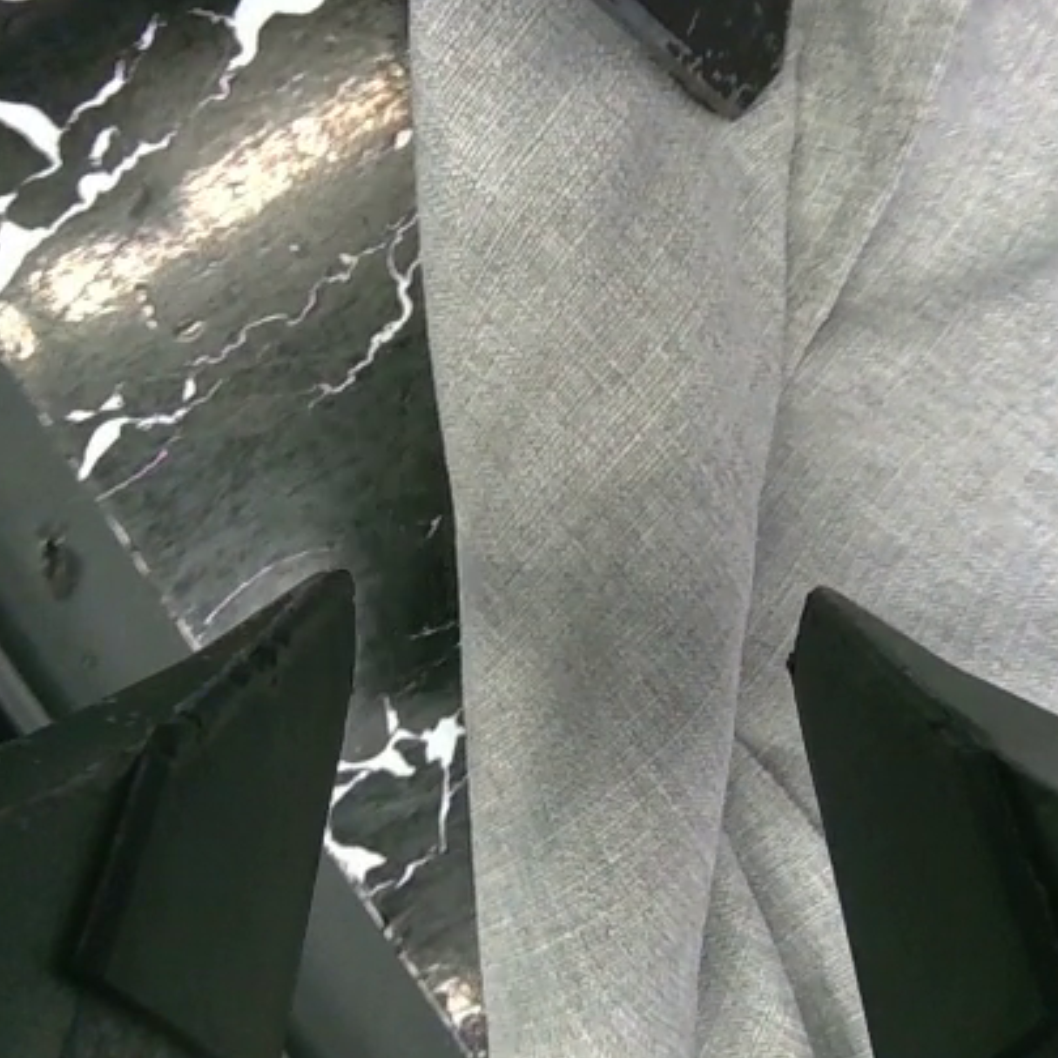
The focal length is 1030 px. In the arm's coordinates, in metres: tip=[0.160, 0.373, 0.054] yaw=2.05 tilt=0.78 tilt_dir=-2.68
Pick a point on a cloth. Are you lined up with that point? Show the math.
Cloth: at (996, 338)
Where the gripper would land if lowered straight down: (562, 595)
Offset right in the picture ≈ 0.080 m
Offset up in the picture ≈ 0.041 m
Picture right, in the arm's axes = (cos(yaw), sin(yaw)) = (cos(2.05), sin(2.05)) = (-0.461, 0.887)
Picture up, in the arm's axes = (-sin(yaw), cos(yaw)) = (-0.887, -0.461)
Move = offset right × picture right + offset up × picture up = 0.080 × (-0.461, 0.887) + 0.041 × (-0.887, -0.461) = (-0.073, 0.052) m
Goal = tip + move = (0.160, 0.373) + (-0.073, 0.052) = (0.087, 0.425) m
Distance to move = √((-0.073)² + 0.052²) = 0.090 m
Lined up (within 0.02 m)? 0.090 ≥ 0.02, so no
